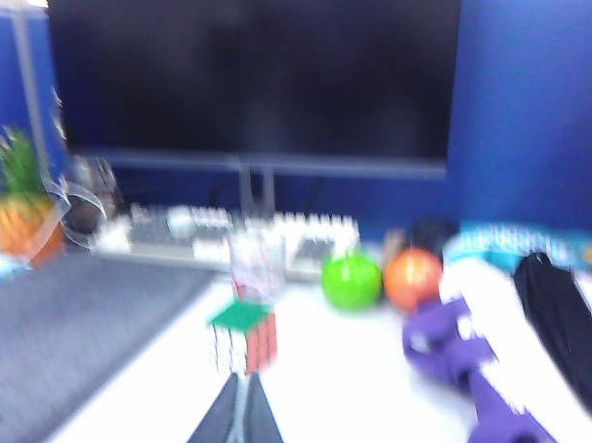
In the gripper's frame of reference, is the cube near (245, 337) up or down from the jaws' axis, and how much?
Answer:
The gripper should go 25.3 centimetres down.
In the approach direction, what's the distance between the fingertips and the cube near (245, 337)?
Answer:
The cube near (245, 337): 24.0 centimetres.
